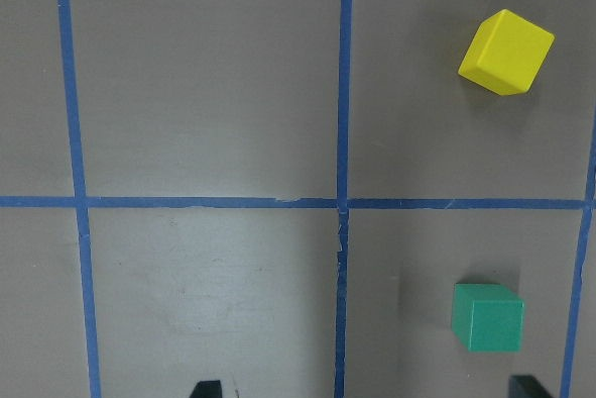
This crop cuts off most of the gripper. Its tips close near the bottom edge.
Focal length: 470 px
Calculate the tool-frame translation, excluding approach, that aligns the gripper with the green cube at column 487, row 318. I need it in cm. Shift 13.4 centimeters right and 5.9 centimeters down.
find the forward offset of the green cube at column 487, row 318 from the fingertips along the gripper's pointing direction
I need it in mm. 255 millimeters along the approach axis.
